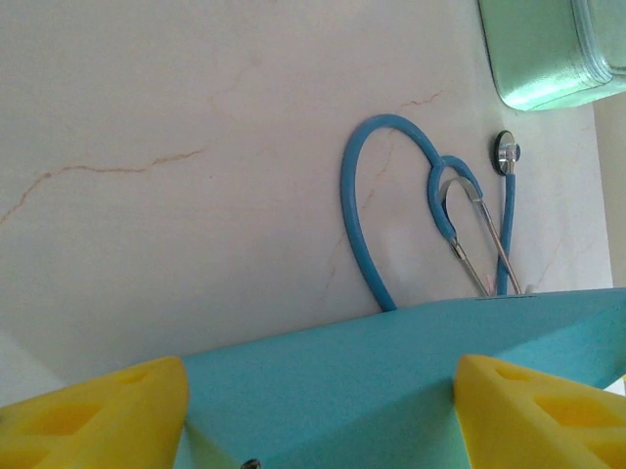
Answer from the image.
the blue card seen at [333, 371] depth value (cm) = 11.5
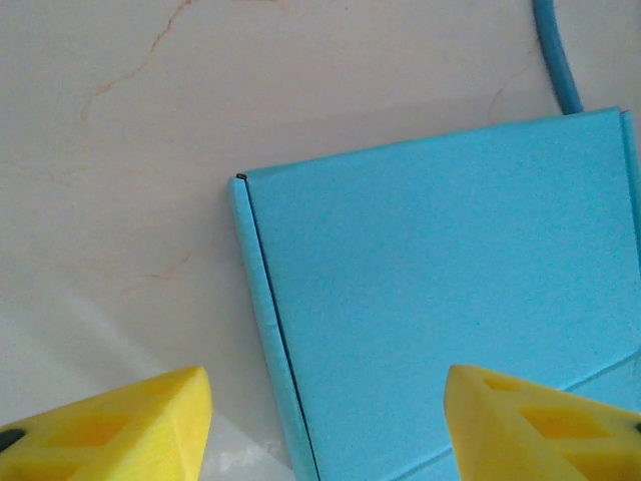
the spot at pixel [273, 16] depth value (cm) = 17.0
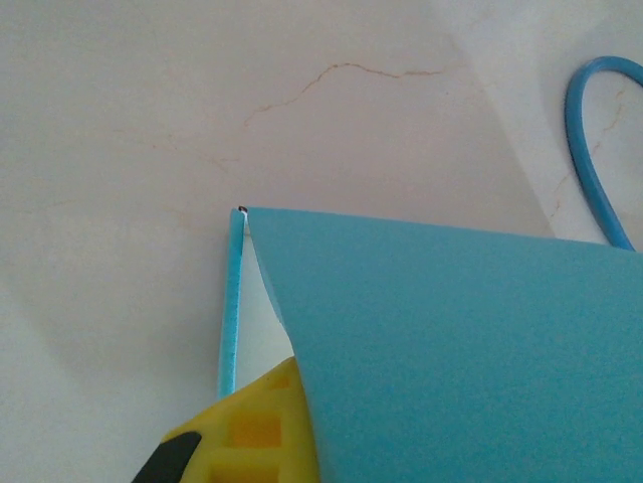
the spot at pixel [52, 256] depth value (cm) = 15.2
